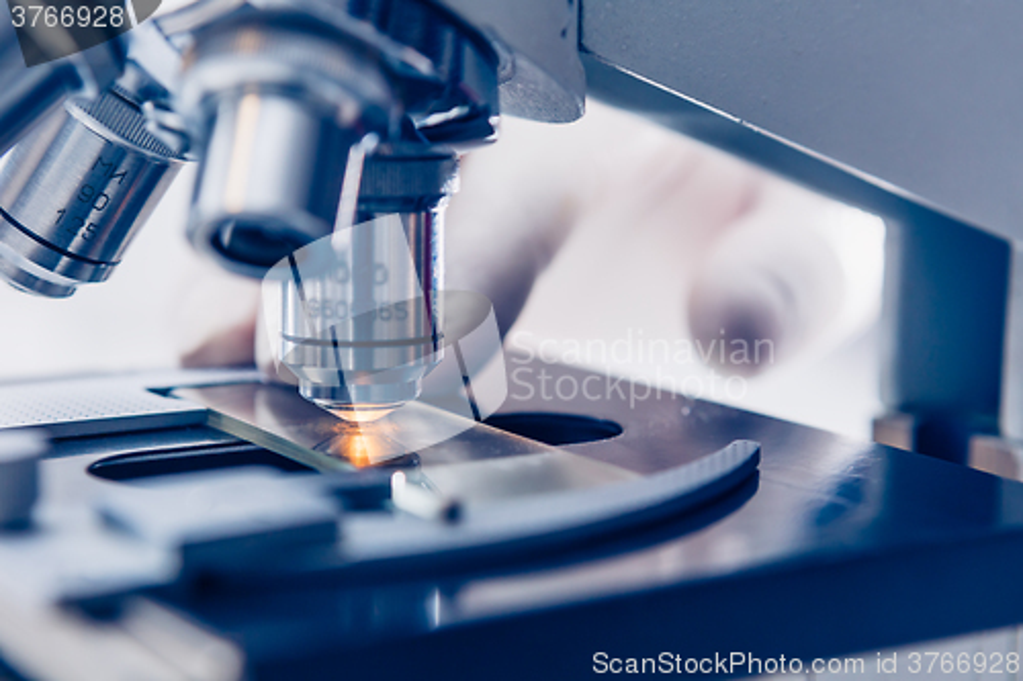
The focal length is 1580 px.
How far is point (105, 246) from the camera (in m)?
0.231
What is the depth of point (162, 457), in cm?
24.7
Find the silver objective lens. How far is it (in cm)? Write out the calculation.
Location: (373, 291)
Edges: (334, 412), (422, 150)
Size in pixels = √((422 − 334)² + (412 − 150)²) = 276 px
Actual size ≈ 3.9 cm
Distance = focal length × actual size ÷ size in pixels = 1580 × 3.9 ÷ 276 = 22.3 cm
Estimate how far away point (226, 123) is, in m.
0.184
